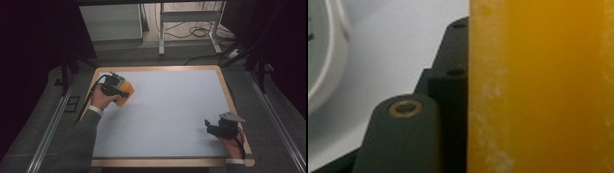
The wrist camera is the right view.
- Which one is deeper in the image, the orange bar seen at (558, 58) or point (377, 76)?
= point (377, 76)
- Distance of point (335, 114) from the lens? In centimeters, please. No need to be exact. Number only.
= 20
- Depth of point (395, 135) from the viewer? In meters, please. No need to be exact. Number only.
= 0.07
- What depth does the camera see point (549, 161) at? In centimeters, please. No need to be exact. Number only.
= 7
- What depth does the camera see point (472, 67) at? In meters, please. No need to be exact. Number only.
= 0.08
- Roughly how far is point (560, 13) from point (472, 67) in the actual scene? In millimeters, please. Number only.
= 20
